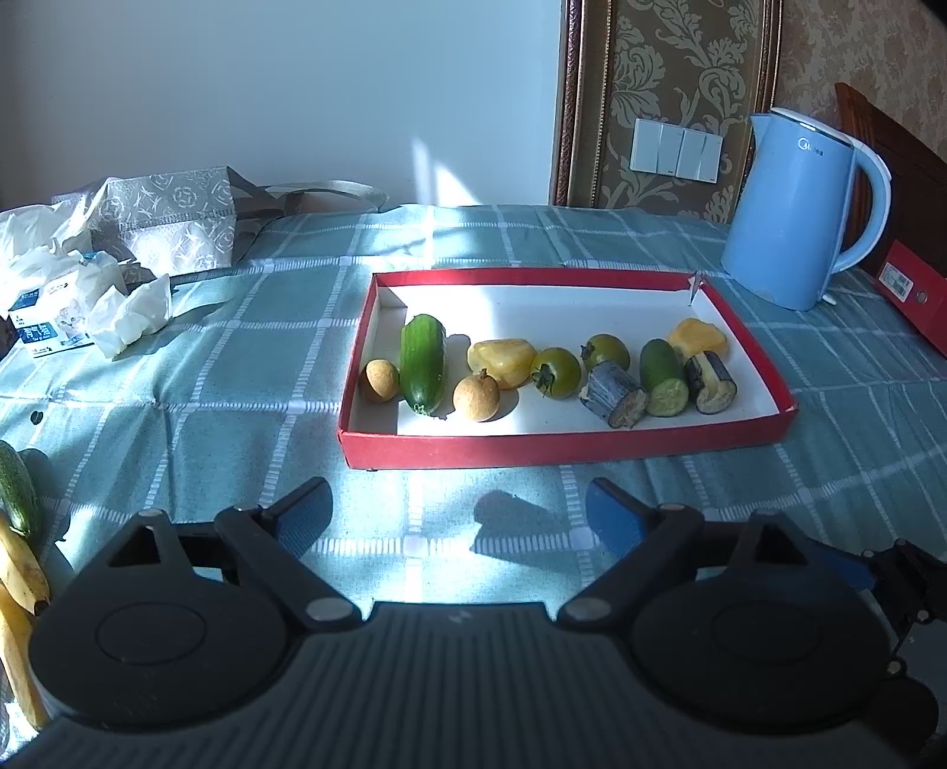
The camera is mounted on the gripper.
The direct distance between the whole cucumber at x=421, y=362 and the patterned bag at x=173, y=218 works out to 15 inches.
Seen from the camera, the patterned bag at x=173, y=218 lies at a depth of 16 inches.
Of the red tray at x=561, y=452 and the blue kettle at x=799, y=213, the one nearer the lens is the red tray.
